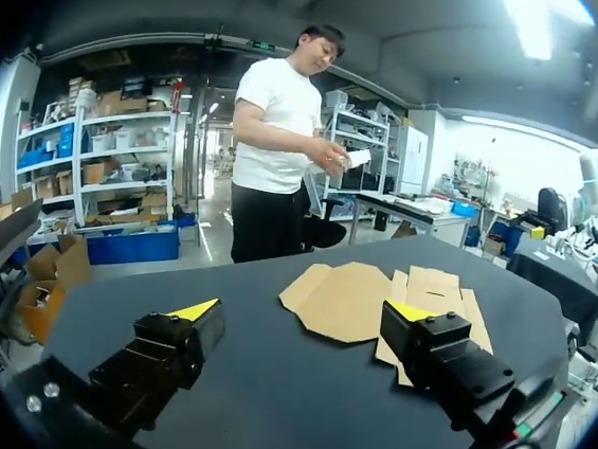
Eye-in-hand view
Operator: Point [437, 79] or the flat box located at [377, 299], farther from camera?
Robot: Point [437, 79].
